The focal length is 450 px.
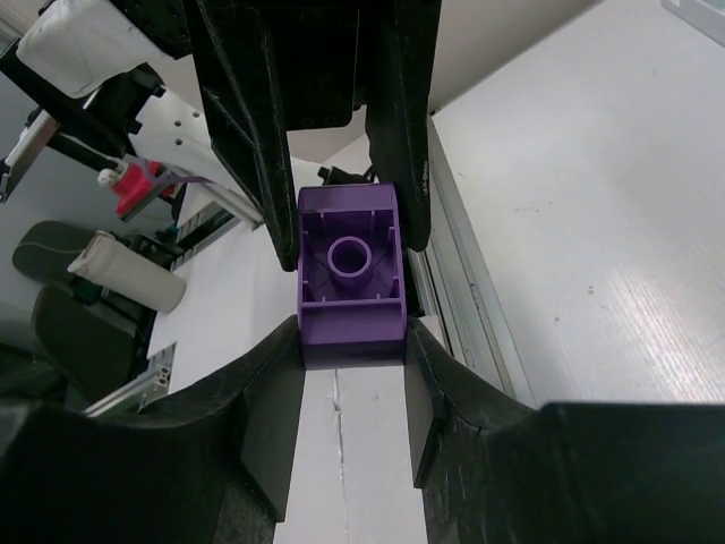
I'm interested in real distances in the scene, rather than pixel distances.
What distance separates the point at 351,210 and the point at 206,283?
77.7 cm

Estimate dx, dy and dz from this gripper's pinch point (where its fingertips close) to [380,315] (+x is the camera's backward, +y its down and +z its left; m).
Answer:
(0.017, -0.005, -0.008)

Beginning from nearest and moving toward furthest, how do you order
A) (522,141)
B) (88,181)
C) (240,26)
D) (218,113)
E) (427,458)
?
(427,458) → (240,26) → (218,113) → (522,141) → (88,181)

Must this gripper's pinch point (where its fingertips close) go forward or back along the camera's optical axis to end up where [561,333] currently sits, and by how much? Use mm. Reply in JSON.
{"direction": "forward", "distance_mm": 253}

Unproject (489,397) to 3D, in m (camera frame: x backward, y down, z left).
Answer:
(-0.081, 0.023, -0.021)

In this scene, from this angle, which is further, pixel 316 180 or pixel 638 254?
pixel 316 180

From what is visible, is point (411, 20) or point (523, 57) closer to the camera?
point (411, 20)

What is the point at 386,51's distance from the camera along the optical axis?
0.15 meters

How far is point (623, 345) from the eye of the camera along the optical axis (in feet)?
1.20

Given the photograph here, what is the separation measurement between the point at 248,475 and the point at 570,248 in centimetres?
42.4

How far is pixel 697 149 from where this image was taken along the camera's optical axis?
0.41m

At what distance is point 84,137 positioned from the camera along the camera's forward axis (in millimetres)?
434

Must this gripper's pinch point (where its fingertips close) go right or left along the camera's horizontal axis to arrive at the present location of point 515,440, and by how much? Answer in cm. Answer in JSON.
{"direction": "right", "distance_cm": 2.0}

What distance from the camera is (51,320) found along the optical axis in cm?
164.8

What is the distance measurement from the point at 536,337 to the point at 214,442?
1.297ft

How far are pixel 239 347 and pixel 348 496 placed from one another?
1.042 ft

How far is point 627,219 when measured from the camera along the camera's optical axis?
1.371 ft

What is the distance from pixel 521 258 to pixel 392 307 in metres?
0.37

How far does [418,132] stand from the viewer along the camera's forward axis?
142 millimetres

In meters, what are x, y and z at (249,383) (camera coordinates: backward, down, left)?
(-0.087, 0.023, 0.024)

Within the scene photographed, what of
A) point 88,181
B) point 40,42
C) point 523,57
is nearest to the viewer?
point 40,42

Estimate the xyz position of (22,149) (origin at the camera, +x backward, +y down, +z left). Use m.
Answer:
(-0.729, -0.199, 0.581)

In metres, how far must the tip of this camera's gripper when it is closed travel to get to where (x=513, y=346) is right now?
0.31

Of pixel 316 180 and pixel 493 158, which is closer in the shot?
pixel 316 180

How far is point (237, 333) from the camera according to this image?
70.7 centimetres

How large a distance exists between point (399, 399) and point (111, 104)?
0.41 m

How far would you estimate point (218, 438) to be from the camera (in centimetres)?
6.4
